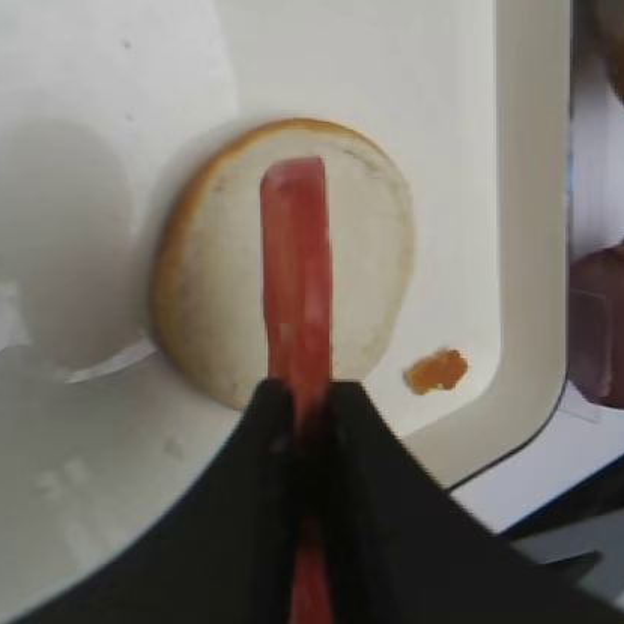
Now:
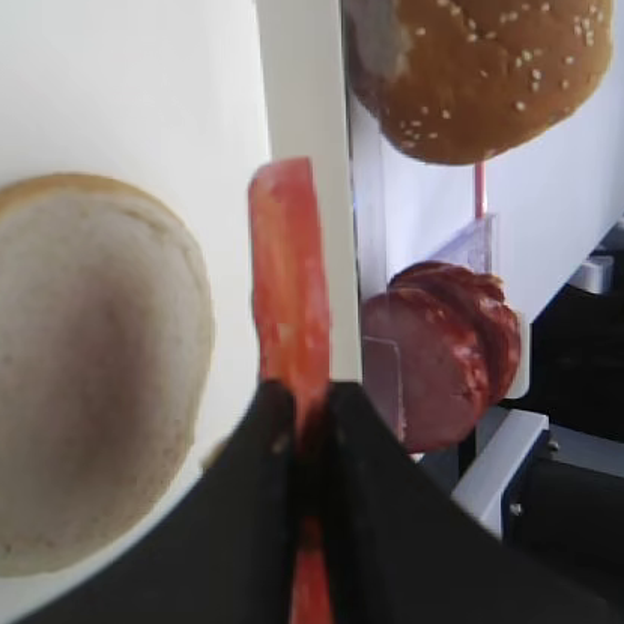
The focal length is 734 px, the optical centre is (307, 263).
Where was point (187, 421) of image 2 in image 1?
[384, 329]
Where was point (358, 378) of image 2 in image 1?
[564, 324]
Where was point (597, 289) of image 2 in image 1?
out of view
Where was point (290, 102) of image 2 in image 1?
[517, 62]
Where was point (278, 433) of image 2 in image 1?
on the gripper
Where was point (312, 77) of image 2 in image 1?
[538, 38]
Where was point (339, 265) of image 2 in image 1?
[552, 215]
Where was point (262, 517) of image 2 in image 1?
on the gripper
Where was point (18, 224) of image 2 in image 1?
[261, 153]
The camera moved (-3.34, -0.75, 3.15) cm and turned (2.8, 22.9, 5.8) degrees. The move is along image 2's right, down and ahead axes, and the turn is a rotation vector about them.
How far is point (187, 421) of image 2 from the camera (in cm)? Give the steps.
Match in image 1: (384, 329)
Lens distortion: small
With the camera's turn undone = (384, 329) rotated by (-2.8, -22.9, -5.8) degrees = (93, 376)
Disparity in x = 93 - 187 = -94 px
Pixels from centre = 93 - 307 = -214 px
Depth = (focal length * move right - pixels from centre * move ahead) / disparity = (734 * (-3.34) - (-214) * 3.15) / (-94) = (-2451.56 - (-674.1)) / (-94) = -1777.46 / (-94) = 18.9 cm
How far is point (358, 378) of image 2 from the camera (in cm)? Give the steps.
Match in image 1: (564, 324)
Lens distortion: small
With the camera's turn undone = (564, 324) rotated by (-2.8, -22.9, -5.8) degrees = (268, 346)
Disparity in x = 268 - 358 = -90 px
Pixels from centre = 268 - 307 = -39 px
Depth = (focal length * move right - pixels from centre * move ahead) / disparity = (734 * (-3.34) - (-39) * 3.15) / (-90) = (-2451.56 - (-122.85)) / (-90) = -2328.71 / (-90) = 25.9 cm
